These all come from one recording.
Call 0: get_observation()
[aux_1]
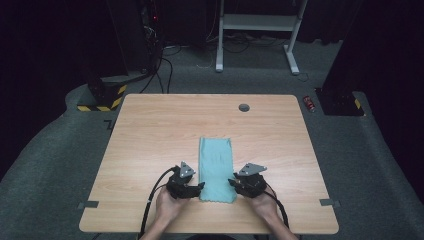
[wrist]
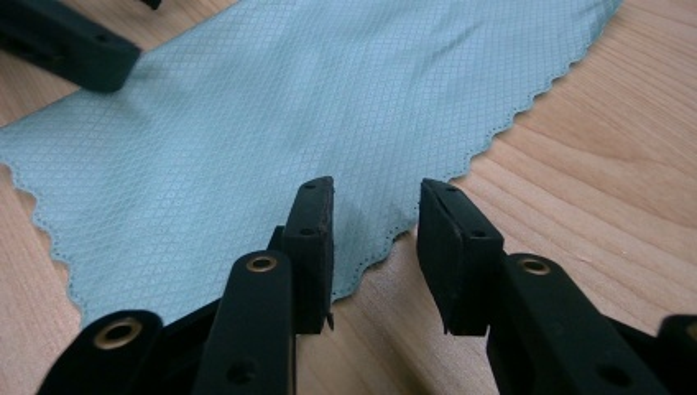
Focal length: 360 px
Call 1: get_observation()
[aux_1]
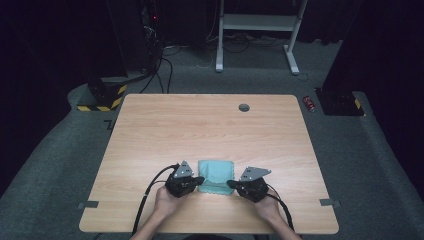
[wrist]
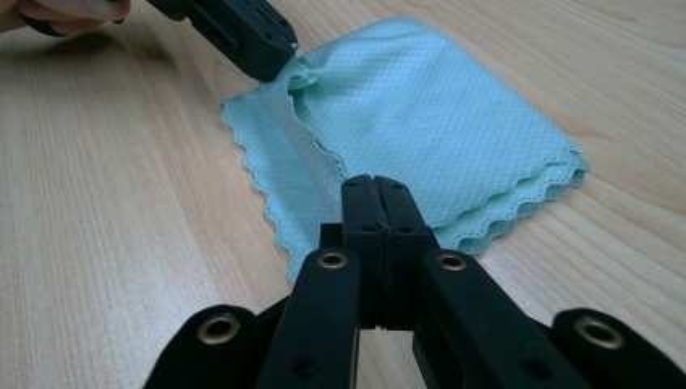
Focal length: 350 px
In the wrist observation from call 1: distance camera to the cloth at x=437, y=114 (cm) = 15.1
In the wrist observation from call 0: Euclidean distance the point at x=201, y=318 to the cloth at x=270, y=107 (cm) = 9.2
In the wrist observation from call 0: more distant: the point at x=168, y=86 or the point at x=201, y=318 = point at x=168, y=86
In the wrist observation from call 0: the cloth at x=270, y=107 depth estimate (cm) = 13.6
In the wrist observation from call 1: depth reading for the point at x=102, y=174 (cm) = 15.6
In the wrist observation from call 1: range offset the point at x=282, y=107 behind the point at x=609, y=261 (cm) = 3.2
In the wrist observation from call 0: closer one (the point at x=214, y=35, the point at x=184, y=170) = point at x=184, y=170
